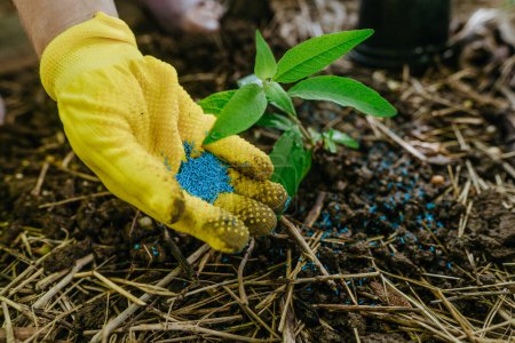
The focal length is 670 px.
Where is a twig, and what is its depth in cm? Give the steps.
Location: (364, 308)
Edge pixels: (313, 305), (419, 310)
Apparent span = √((419 - 313)² + (310 - 305)²) = 106 px
Actual span ≈ 7.3 cm
Depth = focal length · actual span / apparent span = 670 · 7.3 / 106 = 46.1 cm
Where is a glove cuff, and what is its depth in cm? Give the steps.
Location: (86, 50)
Edge pixels: (40, 74), (129, 29)
Apparent span = √((129 - 40)² + (74 - 29)²) = 100 px
Actual span ≈ 6.8 cm
Depth = focal length · actual span / apparent span = 670 · 6.8 / 100 = 45.6 cm
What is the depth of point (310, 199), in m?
0.539
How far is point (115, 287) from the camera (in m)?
0.474
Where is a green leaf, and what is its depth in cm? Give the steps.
Location: (343, 94)
Edge pixels: (296, 84), (396, 110)
Apparent span = √((396 - 296)² + (110 - 84)²) = 103 px
Actual span ≈ 7.3 cm
Depth = focal length · actual span / apparent span = 670 · 7.3 / 103 = 47.5 cm
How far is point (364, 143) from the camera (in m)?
0.591
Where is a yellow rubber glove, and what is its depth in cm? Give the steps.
Location: (150, 134)
Edge pixels: (54, 40), (255, 234)
Apparent span = √((255 - 54)² + (234 - 40)²) = 279 px
Actual span ≈ 18.4 cm
Depth = focal length · actual span / apparent span = 670 · 18.4 / 279 = 44.2 cm
